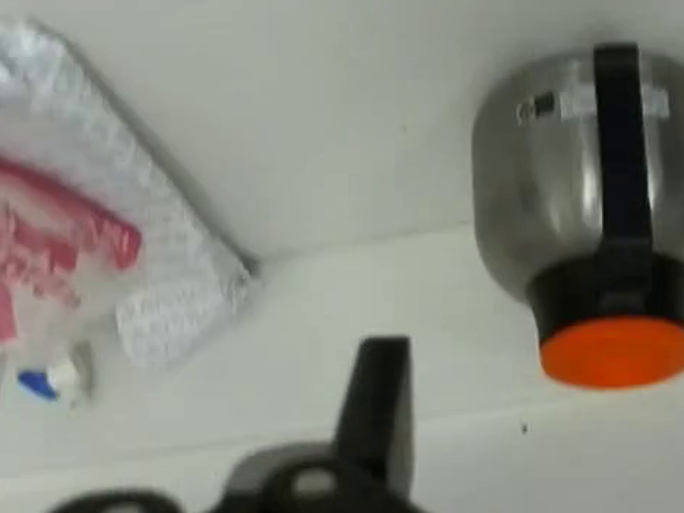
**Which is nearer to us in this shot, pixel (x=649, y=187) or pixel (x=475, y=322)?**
pixel (x=649, y=187)

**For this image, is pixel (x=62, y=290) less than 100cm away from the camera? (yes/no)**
yes

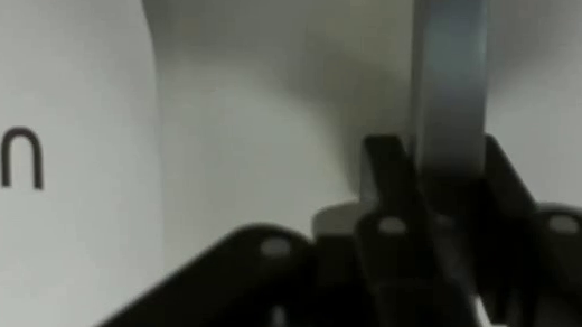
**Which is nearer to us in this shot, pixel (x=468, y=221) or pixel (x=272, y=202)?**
pixel (x=468, y=221)

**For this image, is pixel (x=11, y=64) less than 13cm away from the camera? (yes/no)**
no

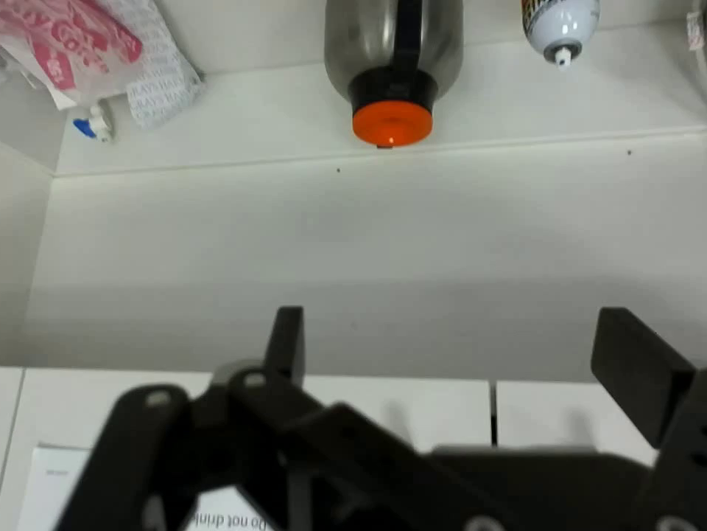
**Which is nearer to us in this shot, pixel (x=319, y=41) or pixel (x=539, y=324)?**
pixel (x=539, y=324)

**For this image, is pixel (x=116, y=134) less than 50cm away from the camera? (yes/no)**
no

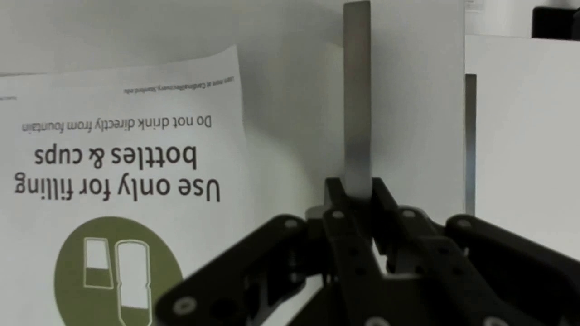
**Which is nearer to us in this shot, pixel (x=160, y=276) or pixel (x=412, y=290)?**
pixel (x=412, y=290)

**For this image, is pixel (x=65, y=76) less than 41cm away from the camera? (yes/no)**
yes

